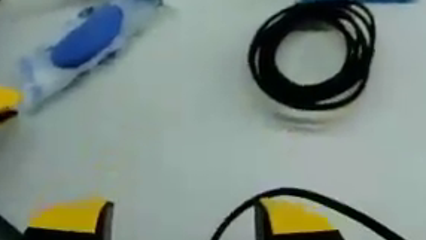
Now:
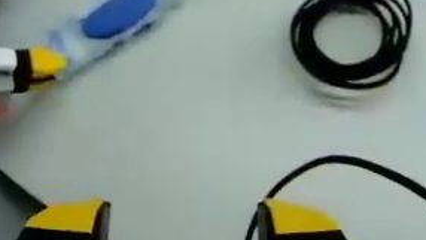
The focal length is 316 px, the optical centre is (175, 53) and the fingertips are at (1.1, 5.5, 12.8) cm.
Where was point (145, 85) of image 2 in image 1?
[109, 114]
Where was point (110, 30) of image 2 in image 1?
[78, 59]
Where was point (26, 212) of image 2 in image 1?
[4, 239]
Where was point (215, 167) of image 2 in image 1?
[176, 195]
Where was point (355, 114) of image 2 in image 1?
[319, 136]
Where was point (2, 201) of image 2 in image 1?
out of view
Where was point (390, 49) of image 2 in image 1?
[355, 65]
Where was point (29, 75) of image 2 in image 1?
out of view
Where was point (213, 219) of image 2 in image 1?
out of view
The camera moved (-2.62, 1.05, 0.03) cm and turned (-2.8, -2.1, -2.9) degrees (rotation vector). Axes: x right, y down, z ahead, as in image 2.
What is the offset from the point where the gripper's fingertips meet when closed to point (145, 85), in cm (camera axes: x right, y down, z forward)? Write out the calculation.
In image 1: (109, 114)
Lens distortion: too large to triangulate
Estimated depth: about 30.0 cm
Right of the camera = (x - centre x) * depth / focal length = (145 - 175) * 30.0 / 316 = -2.8 cm
Down from the camera = (y - centre y) * depth / focal length = (85 - 53) * 30.0 / 316 = 3.0 cm
From the fingertips = (right, down, depth) - fingertips = (-2.8, 3.0, 30.0) - (1.1, 5.5, 12.8) = (-3.9, -2.5, 17.2) cm
If I closed now, would that point be between the fingertips? no
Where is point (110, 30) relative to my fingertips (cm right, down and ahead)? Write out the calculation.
In image 1: (78, 59)
Lens distortion: too large to triangulate
Estimated depth: about 36.0 cm
Right of the camera = (x - centre x) * depth / focal length = (110 - 175) * 36.0 / 316 = -7.4 cm
Down from the camera = (y - centre y) * depth / focal length = (30 - 53) * 36.0 / 316 = -2.6 cm
From the fingertips = (right, down, depth) - fingertips = (-7.4, -2.6, 36.0) - (1.1, 5.5, 12.8) = (-8.5, -8.1, 23.2) cm
If I closed now, would that point be between the fingertips? no
